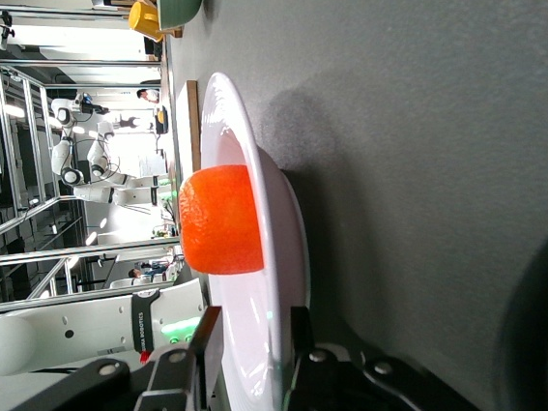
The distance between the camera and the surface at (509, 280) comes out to 8 cm.
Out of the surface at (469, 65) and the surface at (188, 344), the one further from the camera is the surface at (188, 344).
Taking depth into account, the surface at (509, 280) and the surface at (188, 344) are 10 cm apart.
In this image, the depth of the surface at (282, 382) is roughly 13 cm.
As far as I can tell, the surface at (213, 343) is 15 cm from the camera.
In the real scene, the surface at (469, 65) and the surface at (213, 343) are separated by 13 cm, point to point.
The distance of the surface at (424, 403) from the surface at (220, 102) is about 18 cm.
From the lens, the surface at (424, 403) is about 9 cm away.
